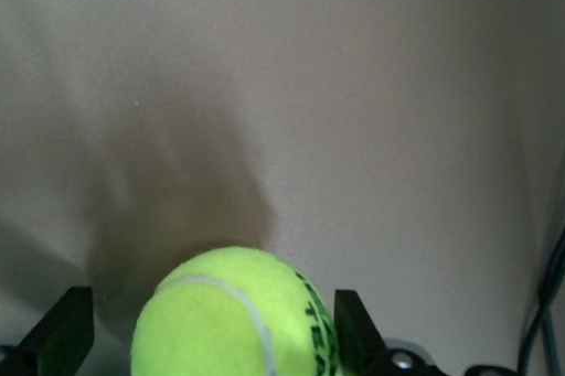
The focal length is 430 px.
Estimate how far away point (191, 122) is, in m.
0.15
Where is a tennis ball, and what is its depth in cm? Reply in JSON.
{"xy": [234, 331], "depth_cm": 11.7}
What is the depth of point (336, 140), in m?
0.18
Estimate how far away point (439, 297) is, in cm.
22.0
